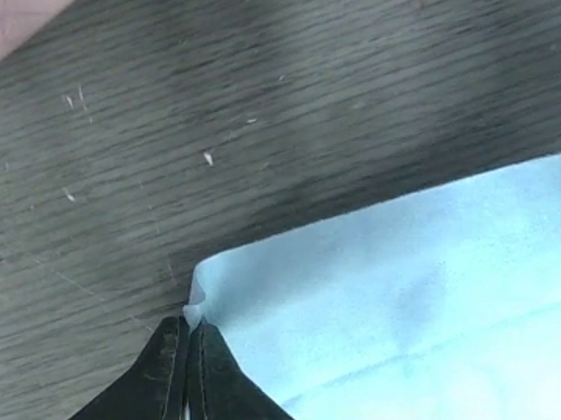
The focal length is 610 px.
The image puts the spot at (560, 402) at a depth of 174mm.
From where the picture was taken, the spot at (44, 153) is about 139mm away.
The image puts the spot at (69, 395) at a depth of 155mm.
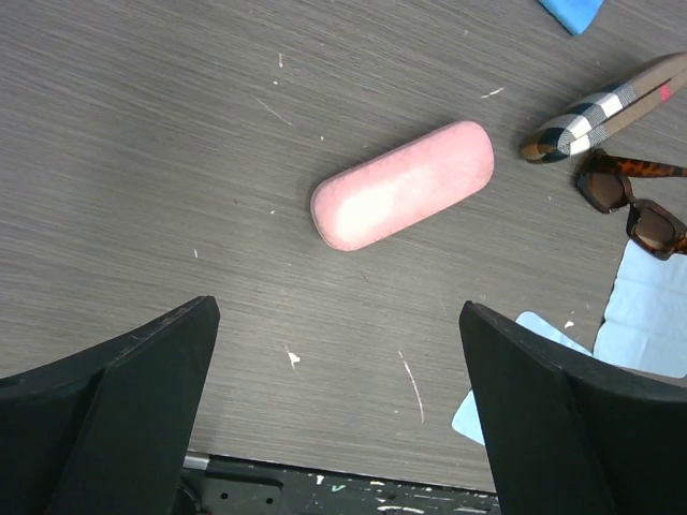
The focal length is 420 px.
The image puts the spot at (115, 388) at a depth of 83mm.
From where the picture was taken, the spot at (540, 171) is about 393mm away.
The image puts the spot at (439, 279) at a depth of 386mm.
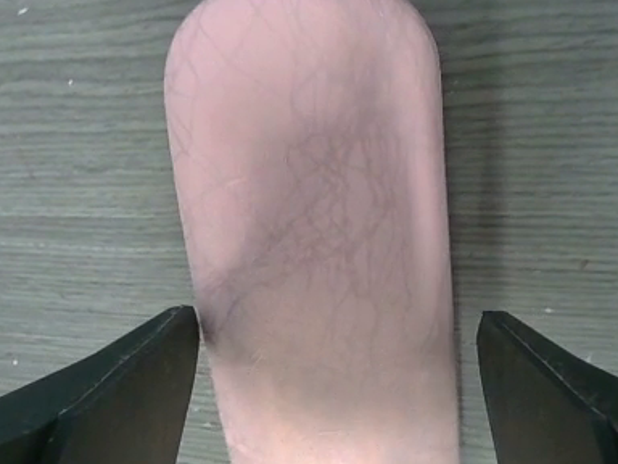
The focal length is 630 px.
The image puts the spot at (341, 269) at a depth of 133mm.
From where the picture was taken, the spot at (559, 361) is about 105mm away.
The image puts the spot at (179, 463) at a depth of 218mm.
